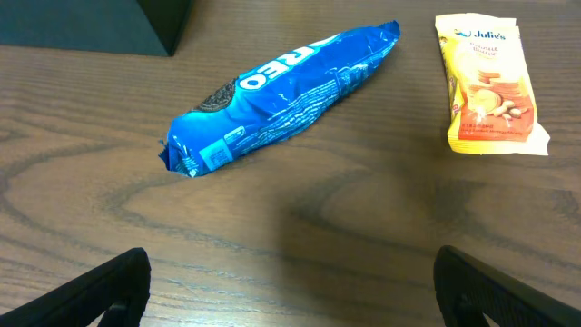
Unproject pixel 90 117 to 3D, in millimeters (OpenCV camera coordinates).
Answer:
(-161, -36, 239)

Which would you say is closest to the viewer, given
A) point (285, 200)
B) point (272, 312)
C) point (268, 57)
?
point (272, 312)

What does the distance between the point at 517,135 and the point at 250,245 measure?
0.626 ft

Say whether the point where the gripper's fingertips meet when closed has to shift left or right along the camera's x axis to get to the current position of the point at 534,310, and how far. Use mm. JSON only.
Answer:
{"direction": "right", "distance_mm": 49}

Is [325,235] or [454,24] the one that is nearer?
[325,235]

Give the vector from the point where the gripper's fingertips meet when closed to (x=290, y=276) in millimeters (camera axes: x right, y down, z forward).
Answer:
(2, 37, 90)

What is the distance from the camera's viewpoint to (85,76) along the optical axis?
0.255 metres

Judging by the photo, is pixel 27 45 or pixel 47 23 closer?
pixel 47 23

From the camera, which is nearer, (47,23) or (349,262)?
(349,262)

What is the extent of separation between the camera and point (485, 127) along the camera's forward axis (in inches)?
7.64

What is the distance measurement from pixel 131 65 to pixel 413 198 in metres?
0.255

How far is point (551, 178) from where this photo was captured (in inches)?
7.83

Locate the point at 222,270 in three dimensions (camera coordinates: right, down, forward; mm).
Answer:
(-42, 69, 188)

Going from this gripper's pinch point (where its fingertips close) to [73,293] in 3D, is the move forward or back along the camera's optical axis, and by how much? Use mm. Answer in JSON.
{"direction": "back", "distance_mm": 27}

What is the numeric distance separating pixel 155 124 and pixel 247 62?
0.092m

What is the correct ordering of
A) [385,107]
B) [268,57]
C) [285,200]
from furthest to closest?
[268,57], [385,107], [285,200]

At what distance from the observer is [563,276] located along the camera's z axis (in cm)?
17.6

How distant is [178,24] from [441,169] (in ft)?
0.820

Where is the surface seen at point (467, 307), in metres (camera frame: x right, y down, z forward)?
(0.047, 0.038, 0.077)

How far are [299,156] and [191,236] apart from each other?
9.3 cm

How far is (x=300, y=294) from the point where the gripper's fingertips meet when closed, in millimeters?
97

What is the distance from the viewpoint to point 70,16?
0.220 meters

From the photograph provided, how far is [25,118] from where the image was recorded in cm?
24.2

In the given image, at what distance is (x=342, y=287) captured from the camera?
0.591 ft

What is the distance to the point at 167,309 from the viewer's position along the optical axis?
181 mm

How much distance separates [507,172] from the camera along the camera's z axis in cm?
20.2

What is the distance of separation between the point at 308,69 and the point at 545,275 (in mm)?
194
